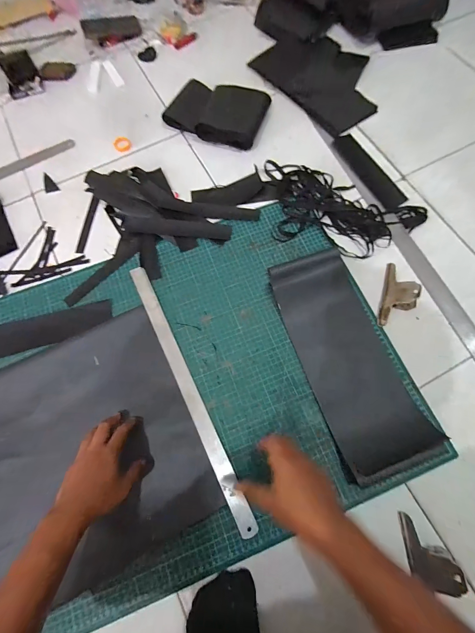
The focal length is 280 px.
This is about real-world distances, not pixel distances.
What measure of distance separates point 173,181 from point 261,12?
65.9 centimetres

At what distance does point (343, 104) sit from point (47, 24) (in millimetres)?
987

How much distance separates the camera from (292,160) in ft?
2.252

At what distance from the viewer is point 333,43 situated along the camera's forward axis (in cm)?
79.5

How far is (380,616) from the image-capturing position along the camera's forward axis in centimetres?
28.7

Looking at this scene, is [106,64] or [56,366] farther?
[106,64]

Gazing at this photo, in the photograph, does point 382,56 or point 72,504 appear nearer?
point 72,504

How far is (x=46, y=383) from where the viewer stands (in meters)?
0.510

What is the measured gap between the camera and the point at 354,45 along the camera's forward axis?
0.801 metres

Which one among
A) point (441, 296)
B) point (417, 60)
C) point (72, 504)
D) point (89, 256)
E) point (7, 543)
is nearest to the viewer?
point (72, 504)

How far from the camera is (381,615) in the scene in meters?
0.287

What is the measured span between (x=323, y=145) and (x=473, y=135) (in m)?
0.399

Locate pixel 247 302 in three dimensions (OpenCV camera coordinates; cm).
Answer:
(2.1, -2.8, 56.9)

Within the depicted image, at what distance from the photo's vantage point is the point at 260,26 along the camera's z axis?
0.837 meters

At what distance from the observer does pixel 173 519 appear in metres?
0.456

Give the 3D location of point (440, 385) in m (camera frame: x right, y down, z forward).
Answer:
(0.367, 0.125, 0.502)

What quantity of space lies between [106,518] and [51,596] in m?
0.131

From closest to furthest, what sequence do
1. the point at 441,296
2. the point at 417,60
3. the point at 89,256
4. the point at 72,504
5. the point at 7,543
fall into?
the point at 72,504
the point at 7,543
the point at 441,296
the point at 89,256
the point at 417,60

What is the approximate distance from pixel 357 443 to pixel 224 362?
0.879 feet

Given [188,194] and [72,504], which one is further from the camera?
[188,194]

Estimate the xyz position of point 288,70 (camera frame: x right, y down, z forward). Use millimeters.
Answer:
(143, -684, 769)

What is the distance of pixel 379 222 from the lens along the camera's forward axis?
60.7 centimetres

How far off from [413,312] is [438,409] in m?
0.184
